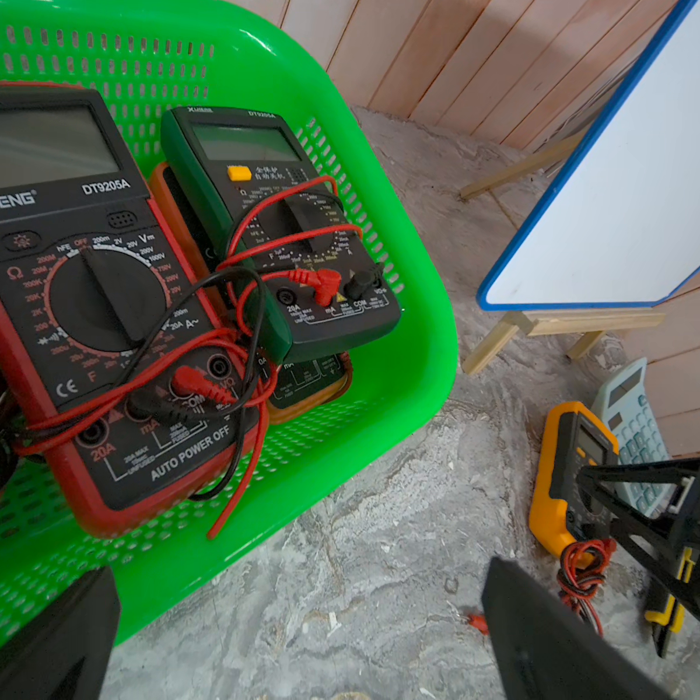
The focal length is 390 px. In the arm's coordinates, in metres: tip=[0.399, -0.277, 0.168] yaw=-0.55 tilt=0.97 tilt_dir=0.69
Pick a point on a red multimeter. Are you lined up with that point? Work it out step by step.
Red multimeter: pixel (71, 268)
Where the gripper would land if lowered vertically: (234, 568)
Error right in the image ≈ -0.074 m
Error up in the image ≈ 0.103 m
Image right, in the arm's axes = (cos(yaw), sin(yaw)) = (cos(-0.55), sin(-0.55)) = (0.853, -0.523)
Image up, in the arm's axes = (-sin(yaw), cos(yaw)) = (0.523, 0.853)
Move = error right × image right + error up × image up = -0.074 × (0.853, -0.523) + 0.103 × (0.523, 0.853) = (-0.009, 0.127) m
Target = tip + move = (0.399, -0.277) + (-0.009, 0.127) = (0.390, -0.150) m
Length of the move = √((-0.009)² + 0.127²) = 0.127 m
Lined up (within 0.02 m)? 0.127 ≥ 0.02, so no
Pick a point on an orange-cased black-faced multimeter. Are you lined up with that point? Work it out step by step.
Orange-cased black-faced multimeter: pixel (580, 443)
Where the gripper would land if lowered vertically: (234, 568)
Error right in the image ≈ 0.348 m
Error up in the image ≈ 0.088 m
Image right, in the arm's axes = (cos(yaw), sin(yaw)) = (cos(-0.55), sin(-0.55)) = (0.853, -0.523)
Image up, in the arm's axes = (-sin(yaw), cos(yaw)) = (0.523, 0.853)
Move = error right × image right + error up × image up = 0.348 × (0.853, -0.523) + 0.088 × (0.523, 0.853) = (0.343, -0.107) m
Target = tip + move = (0.399, -0.277) + (0.343, -0.107) = (0.742, -0.384) m
Length of the move = √(0.343² + (-0.107)²) = 0.359 m
Lined up (within 0.02 m)? 0.359 ≥ 0.02, so no
